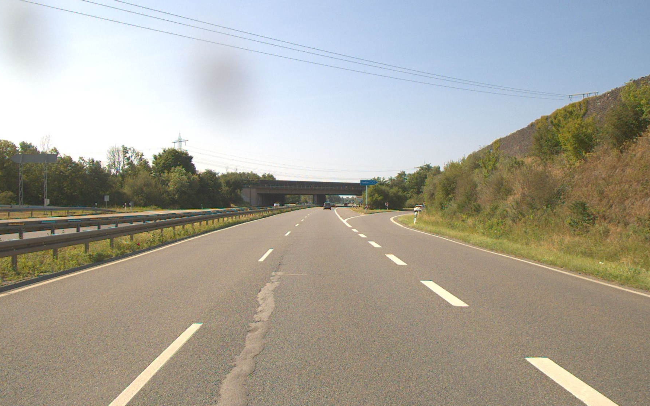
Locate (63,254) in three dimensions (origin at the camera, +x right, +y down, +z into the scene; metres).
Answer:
(-6.55, 1.22, 14.77)

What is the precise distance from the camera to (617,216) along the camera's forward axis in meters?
21.0

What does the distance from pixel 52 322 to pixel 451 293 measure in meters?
6.40

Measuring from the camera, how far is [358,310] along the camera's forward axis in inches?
332

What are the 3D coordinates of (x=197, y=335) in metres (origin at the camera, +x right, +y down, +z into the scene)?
(-1.46, 1.44, 6.73)

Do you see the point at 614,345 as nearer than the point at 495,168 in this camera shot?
Yes

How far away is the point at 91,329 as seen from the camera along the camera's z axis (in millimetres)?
6974

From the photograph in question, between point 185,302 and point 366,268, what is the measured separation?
633cm

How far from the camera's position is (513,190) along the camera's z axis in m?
36.0

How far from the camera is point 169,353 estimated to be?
19.3ft

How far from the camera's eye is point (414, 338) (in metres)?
6.78

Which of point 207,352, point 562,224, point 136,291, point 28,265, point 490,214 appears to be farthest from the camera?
point 490,214

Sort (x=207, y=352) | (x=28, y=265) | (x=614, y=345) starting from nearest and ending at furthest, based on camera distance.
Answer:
(x=207, y=352) → (x=614, y=345) → (x=28, y=265)

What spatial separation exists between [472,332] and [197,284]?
575cm

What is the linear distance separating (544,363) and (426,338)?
1.38 meters

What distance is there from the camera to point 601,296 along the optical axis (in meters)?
10.8

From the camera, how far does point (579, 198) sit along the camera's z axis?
25513 millimetres

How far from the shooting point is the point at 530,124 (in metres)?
42.2

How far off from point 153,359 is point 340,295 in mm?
4613

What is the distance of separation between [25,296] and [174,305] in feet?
8.70

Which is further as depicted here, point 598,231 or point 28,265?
point 598,231

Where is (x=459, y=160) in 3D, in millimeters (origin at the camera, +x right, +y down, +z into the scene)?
(13718, -4193, 59877)

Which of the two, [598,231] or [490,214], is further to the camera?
[490,214]
